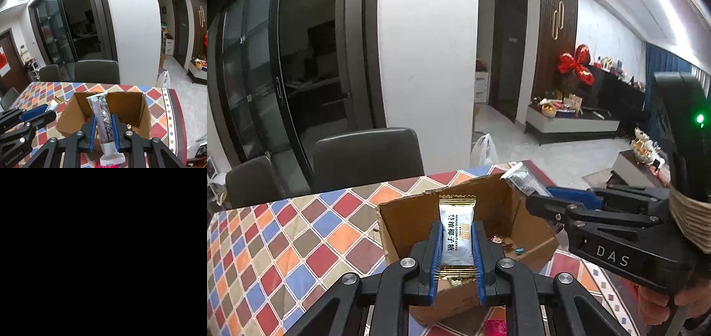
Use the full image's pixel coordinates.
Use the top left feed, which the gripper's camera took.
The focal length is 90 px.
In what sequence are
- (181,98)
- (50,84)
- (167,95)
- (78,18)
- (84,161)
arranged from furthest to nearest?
(78,18), (181,98), (50,84), (167,95), (84,161)

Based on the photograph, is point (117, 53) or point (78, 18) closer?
point (117, 53)

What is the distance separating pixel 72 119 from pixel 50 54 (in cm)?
184.9

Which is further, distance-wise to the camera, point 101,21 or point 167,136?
point 101,21

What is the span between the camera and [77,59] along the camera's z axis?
151.6cm

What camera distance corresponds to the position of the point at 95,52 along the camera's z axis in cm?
326.6

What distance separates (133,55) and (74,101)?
1.053 metres

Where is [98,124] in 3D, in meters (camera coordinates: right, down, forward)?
(-0.007, 0.049, 0.102)

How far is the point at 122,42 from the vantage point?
3.421 ft

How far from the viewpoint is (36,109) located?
112 mm

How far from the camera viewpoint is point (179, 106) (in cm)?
30.8

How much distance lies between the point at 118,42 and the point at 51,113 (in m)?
1.141

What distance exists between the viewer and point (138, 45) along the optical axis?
100.6 cm

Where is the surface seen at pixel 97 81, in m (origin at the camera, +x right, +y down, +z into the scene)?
(-0.039, -0.018, 0.630)

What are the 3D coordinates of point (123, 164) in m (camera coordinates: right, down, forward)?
(0.065, 0.254, 0.196)

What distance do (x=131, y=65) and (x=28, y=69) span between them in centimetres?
220.2

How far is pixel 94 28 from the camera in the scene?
2895 mm

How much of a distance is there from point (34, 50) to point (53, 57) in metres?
0.537

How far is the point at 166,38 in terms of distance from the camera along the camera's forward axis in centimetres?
224.6

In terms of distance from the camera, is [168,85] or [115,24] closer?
[115,24]

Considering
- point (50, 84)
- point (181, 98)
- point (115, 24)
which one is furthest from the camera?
point (181, 98)

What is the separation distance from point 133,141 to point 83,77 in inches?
25.42

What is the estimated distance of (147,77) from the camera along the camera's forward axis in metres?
1.246
